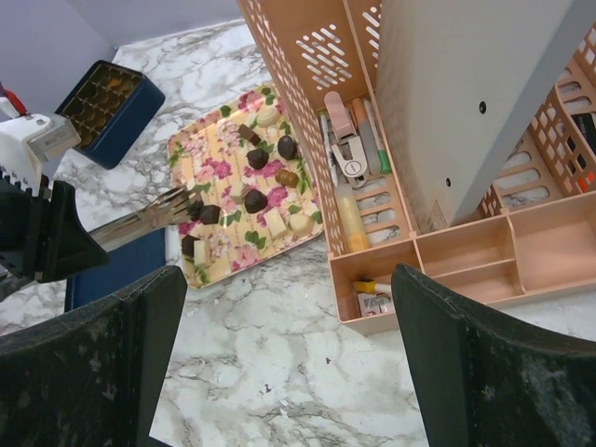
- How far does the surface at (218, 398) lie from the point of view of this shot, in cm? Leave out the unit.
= 43.3
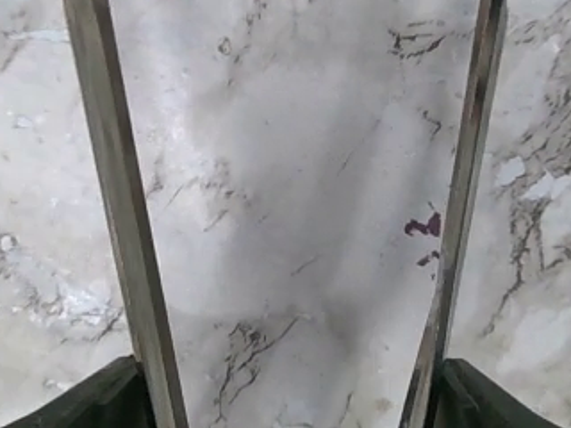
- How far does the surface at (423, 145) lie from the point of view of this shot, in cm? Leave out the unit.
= 18.0
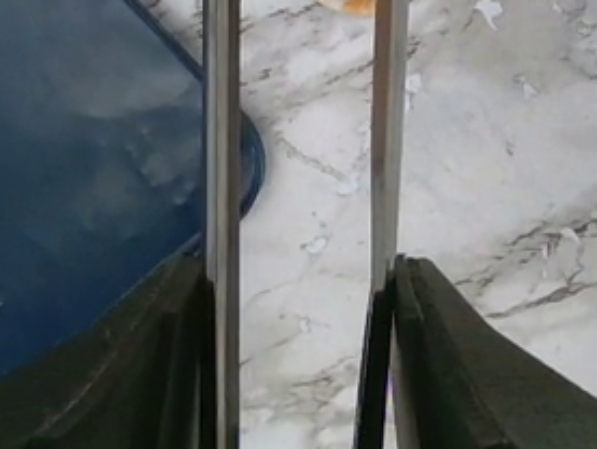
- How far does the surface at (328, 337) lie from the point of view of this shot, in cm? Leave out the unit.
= 29.8
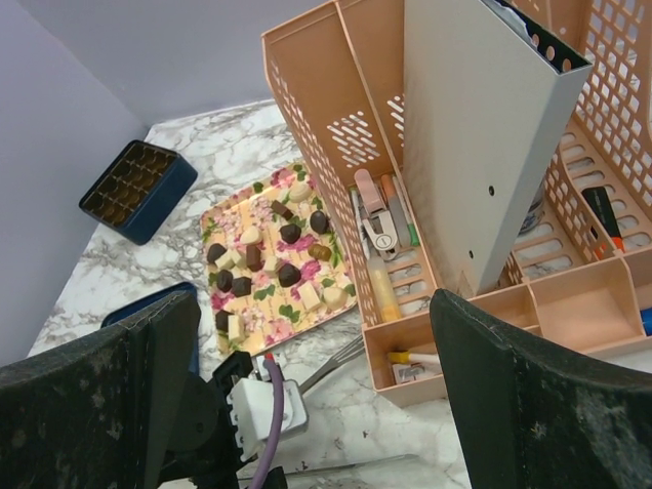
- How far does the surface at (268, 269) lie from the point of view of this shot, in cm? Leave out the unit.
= 57.6
